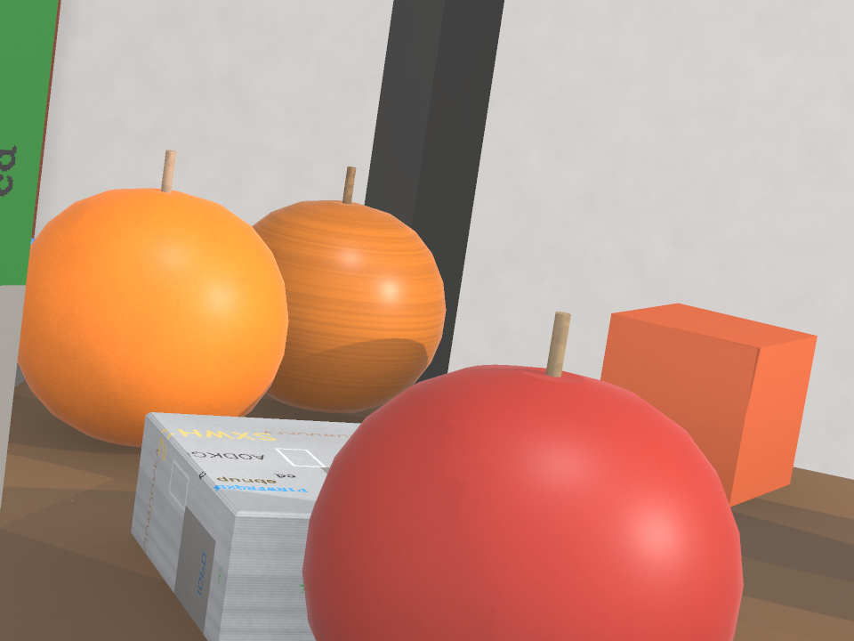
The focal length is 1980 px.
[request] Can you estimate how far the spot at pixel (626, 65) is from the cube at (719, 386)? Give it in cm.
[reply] 276.3 centimetres.
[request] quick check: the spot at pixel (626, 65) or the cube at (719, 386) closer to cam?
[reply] The cube at (719, 386).
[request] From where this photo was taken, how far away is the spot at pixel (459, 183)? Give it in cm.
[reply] 156.2 centimetres.
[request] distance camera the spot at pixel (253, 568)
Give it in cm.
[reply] 35.3 centimetres.
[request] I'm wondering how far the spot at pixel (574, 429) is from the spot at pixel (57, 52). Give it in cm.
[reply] 313.7 centimetres.
